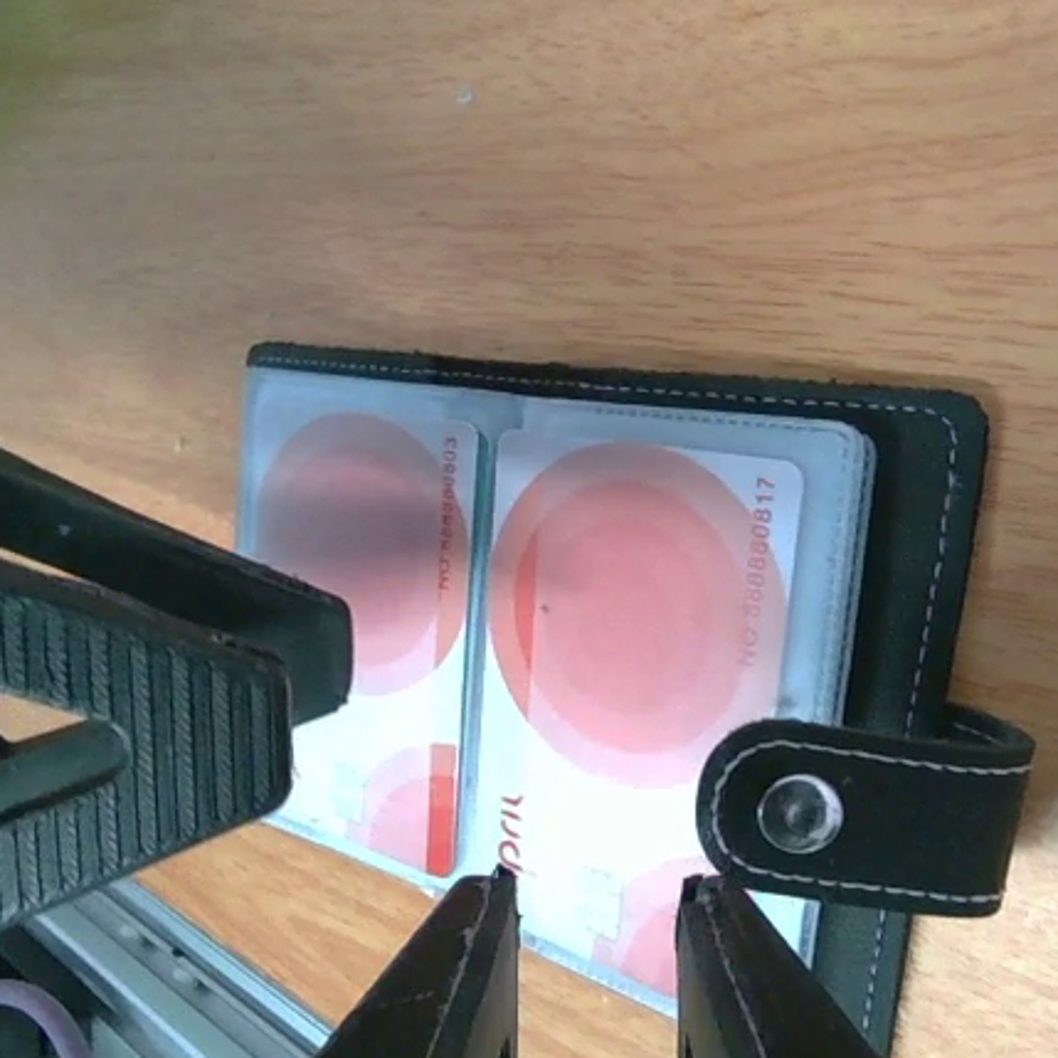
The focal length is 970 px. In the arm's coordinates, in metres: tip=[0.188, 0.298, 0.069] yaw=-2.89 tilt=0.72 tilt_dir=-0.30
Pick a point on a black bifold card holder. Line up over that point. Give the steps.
Black bifold card holder: at (879, 815)
Spot straight below the gripper: (724, 852)
Error right in the image ≈ 0.015 m
Error up in the image ≈ 0.005 m
Image right, in the arm's axes = (cos(yaw), sin(yaw)) = (cos(-2.89), sin(-2.89)) = (-0.969, -0.249)
Image up, in the arm's axes = (-sin(yaw), cos(yaw)) = (0.249, -0.969)
Move = error right · image right + error up · image up = 0.015 · (-0.969, -0.249) + 0.005 · (0.249, -0.969) = (-0.013, -0.009) m
Goal = tip + move = (0.188, 0.298) + (-0.013, -0.009) = (0.175, 0.289) m
Length of the move = √((-0.013)² + (-0.009)²) = 0.016 m
Lined up before the move (within 0.02 m)? 0.016 < 0.02, so yes
